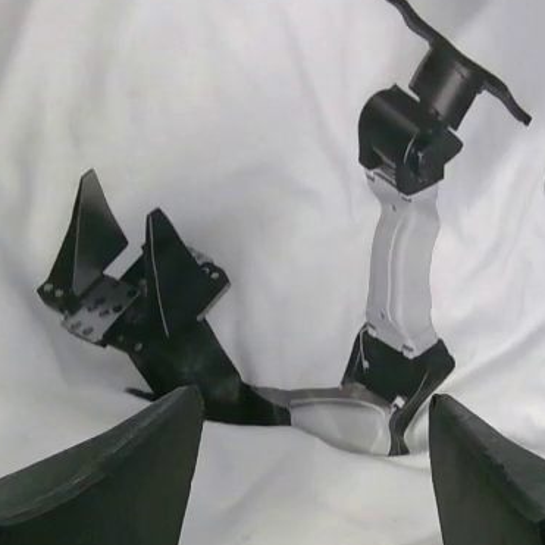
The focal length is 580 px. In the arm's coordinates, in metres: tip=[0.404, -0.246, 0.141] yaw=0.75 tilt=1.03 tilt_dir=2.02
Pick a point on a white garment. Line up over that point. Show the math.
White garment: pixel (212, 97)
Spot straight below the gripper: (202, 393)
Offset right in the image: about -0.001 m
Offset up in the image: about 0.137 m
Image right, in the arm's axes = (cos(yaw), sin(yaw)) = (cos(0.75), sin(0.75)) = (0.732, 0.682)
Image up, in the arm's axes = (-sin(yaw), cos(yaw)) = (-0.682, 0.732)
Move = offset right * image right + offset up * image up = -0.001 * (0.732, 0.682) + 0.137 * (-0.682, 0.732) = (-0.094, 0.100) m
Goal = tip + move = (0.404, -0.246) + (-0.094, 0.100) = (0.310, -0.146) m
Length of the move = sqrt((-0.094)^2 + 0.100^2) = 0.137 m
Lined up before the move (within 0.02 m)? 0.137 >= 0.02, so no
